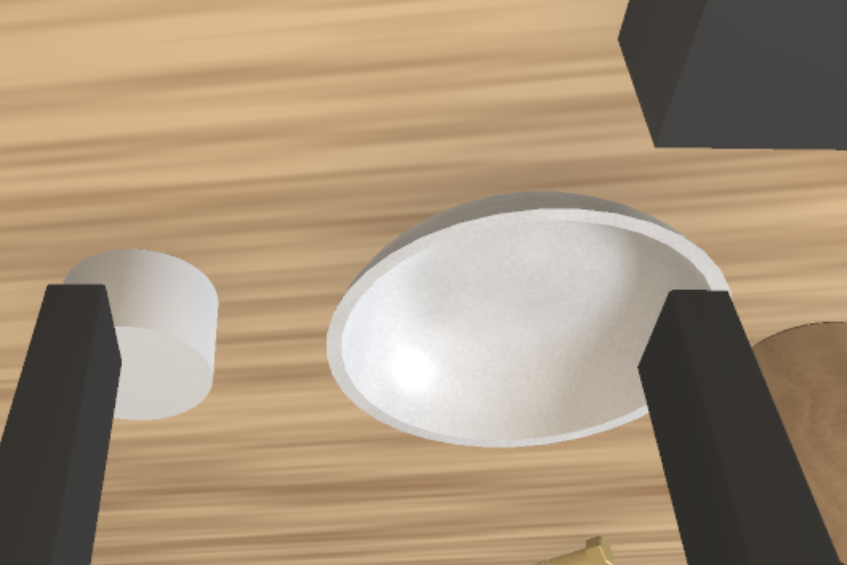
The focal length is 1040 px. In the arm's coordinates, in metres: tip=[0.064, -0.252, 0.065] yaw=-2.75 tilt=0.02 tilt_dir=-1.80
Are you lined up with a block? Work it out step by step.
Block: pixel (807, 10)
Where the gripper would land: (364, 49)
Error right in the image ≈ 0.057 m
Error up in the image ≈ 0.027 m
Image right, in the arm's axes = (cos(yaw), sin(yaw)) = (cos(-2.75), sin(-2.75)) = (-0.924, -0.382)
Image up, in the arm's axes = (-sin(yaw), cos(yaw)) = (0.382, -0.924)
Move = error right × image right + error up × image up = 0.057 × (-0.924, -0.382) + 0.027 × (0.382, -0.924) = (-0.042, -0.047) m
New position = tip + move = (0.064, -0.252) + (-0.042, -0.047) = (0.022, -0.299) m
Distance to move = √((-0.042)² + (-0.047)²) = 0.063 m
Lined up (within 0.02 m)? 0.063 ≥ 0.02, so no
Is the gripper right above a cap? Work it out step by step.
Cap: pixel (157, 328)
Where the gripper would land: (364, 49)
Error right in the image ≈ -0.038 m
Error up in the image ≈ -0.053 m
Image right, in the arm's axes = (cos(yaw), sin(yaw)) = (cos(-2.75), sin(-2.75)) = (-0.924, -0.382)
Image up, in the arm's axes = (-sin(yaw), cos(yaw)) = (0.382, -0.924)
Move = error right × image right + error up × image up = -0.038 × (-0.924, -0.382) + (-0.053) × (0.382, -0.924) = (0.015, 0.063) m
New position = tip + move = (0.064, -0.252) + (0.015, 0.063) = (0.079, -0.189) m
Distance to move = √(0.015² + 0.063²) = 0.065 m
Lined up (within 0.02 m)? 0.065 ≥ 0.02, so no
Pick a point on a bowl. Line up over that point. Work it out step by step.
Bowl: pixel (511, 319)
Where the gripper would land: (364, 49)
Error right in the image ≈ 0.035 m
Error up in the image ≈ -0.071 m
Image right, in the arm's axes = (cos(yaw), sin(yaw)) = (cos(-2.75), sin(-2.75)) = (-0.924, -0.382)
Image up, in the arm's axes = (-sin(yaw), cos(yaw)) = (0.382, -0.924)
Move = error right × image right + error up × image up = 0.035 × (-0.924, -0.382) + (-0.071) × (0.382, -0.924) = (-0.059, 0.052) m
New position = tip + move = (0.064, -0.252) + (-0.059, 0.052) = (0.005, -0.200) m
Distance to move = √((-0.059)² + 0.052²) = 0.079 m
Already lined up (within 0.02 m)? 0.079 ≥ 0.02, so no
